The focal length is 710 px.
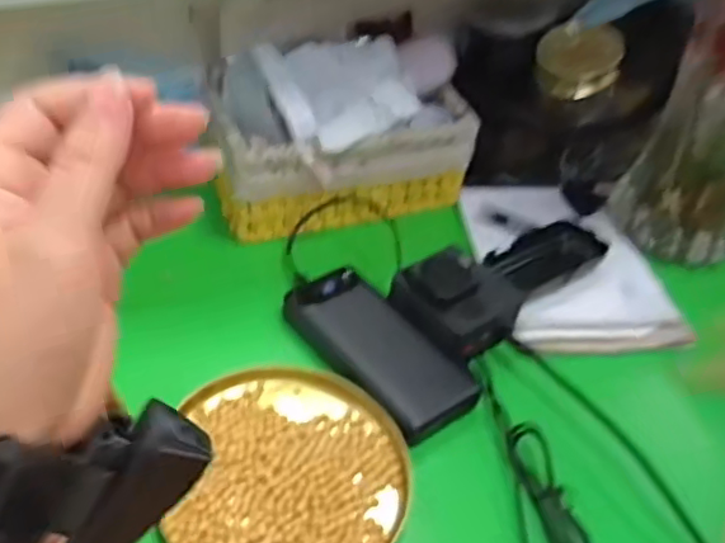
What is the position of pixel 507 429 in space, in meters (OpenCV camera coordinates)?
(0.098, 0.111, 0.524)

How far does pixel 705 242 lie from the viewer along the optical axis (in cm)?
66.4

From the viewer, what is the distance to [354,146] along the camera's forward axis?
0.61 m

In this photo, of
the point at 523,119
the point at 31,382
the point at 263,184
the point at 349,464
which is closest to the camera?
the point at 31,382

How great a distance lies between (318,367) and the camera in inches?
21.76

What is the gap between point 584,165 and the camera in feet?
2.52

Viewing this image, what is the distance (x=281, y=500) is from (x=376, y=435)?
0.09m

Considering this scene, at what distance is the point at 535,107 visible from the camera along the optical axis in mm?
722

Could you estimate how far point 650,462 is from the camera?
50.0cm

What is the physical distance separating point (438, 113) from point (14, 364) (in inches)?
21.02

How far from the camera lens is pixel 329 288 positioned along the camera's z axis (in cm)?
57.8

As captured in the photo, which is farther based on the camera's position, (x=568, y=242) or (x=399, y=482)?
(x=568, y=242)

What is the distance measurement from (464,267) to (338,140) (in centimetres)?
14.9

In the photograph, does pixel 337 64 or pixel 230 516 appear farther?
pixel 337 64

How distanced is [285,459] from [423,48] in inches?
15.96

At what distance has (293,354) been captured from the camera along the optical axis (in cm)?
56.1

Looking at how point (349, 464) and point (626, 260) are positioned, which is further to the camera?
point (626, 260)

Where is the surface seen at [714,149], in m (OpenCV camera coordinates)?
(0.272, -0.097, 0.620)

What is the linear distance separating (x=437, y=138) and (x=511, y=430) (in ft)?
0.84

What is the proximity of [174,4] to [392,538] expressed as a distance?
469 mm

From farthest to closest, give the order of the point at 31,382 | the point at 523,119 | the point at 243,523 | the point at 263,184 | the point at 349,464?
the point at 523,119
the point at 263,184
the point at 349,464
the point at 243,523
the point at 31,382

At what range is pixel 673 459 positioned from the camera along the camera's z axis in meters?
0.49

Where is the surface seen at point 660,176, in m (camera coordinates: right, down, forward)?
(0.247, -0.080, 0.656)
